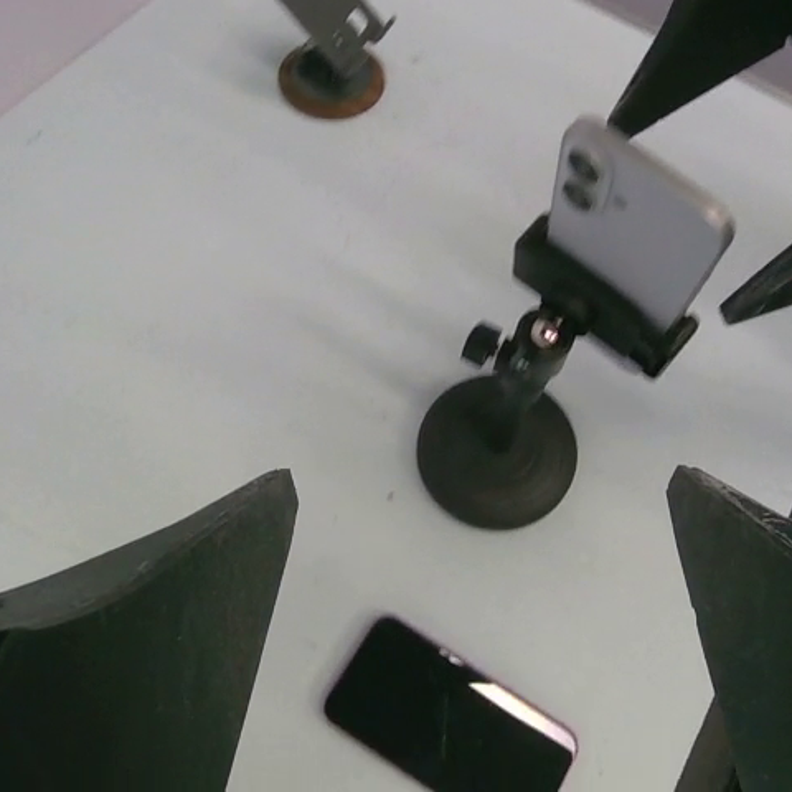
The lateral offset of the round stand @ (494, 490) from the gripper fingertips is 0.005 metres right.
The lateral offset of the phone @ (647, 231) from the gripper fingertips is 0.060 metres right.
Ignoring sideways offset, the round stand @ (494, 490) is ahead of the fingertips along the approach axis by 0.145 metres.
